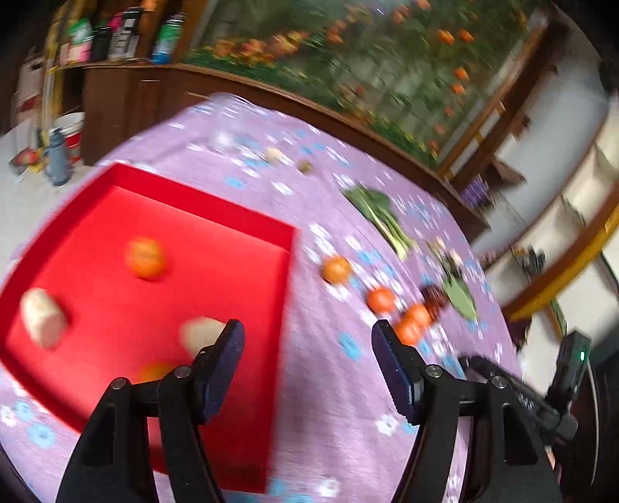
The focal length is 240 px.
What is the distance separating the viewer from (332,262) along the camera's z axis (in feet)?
0.83

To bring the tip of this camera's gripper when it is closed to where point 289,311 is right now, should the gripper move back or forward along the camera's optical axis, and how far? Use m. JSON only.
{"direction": "forward", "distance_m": 0.085}

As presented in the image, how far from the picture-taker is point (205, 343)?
0.460ft

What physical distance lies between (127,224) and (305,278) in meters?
0.20

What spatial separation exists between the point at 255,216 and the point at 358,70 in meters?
1.29

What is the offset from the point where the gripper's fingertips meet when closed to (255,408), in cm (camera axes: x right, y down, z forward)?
(-3.9, 7.2, 1.6)

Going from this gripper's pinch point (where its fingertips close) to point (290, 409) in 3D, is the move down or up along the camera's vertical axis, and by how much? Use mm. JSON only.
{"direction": "down", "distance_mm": 79}

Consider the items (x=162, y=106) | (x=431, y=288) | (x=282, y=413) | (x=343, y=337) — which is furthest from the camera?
(x=162, y=106)

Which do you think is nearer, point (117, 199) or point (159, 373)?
point (159, 373)

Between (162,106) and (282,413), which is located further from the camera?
(162,106)

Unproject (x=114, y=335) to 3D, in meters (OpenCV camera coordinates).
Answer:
(-0.144, 0.055, 0.125)

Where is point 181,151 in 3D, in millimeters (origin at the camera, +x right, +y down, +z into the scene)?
(-193, -165, 295)

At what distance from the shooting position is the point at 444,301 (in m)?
0.32

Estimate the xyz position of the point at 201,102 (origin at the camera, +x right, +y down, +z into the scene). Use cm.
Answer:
(-59.4, -87.4, 100.1)

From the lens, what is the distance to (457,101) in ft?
3.40

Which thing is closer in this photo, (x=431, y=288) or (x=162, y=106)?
(x=431, y=288)

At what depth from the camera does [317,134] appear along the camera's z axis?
588mm

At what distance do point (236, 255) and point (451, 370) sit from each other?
1.022 feet

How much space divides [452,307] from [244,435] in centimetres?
38.4

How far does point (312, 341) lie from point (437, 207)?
0.71m

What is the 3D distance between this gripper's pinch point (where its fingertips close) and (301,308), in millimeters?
95

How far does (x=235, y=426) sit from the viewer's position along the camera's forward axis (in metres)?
0.13

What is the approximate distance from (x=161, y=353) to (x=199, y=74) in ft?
4.50

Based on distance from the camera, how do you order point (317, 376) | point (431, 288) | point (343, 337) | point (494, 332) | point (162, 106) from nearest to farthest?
point (317, 376) → point (343, 337) → point (431, 288) → point (494, 332) → point (162, 106)

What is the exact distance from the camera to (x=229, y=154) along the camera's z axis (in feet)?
1.14

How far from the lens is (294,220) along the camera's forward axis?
1.011 ft

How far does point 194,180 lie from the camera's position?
272 mm
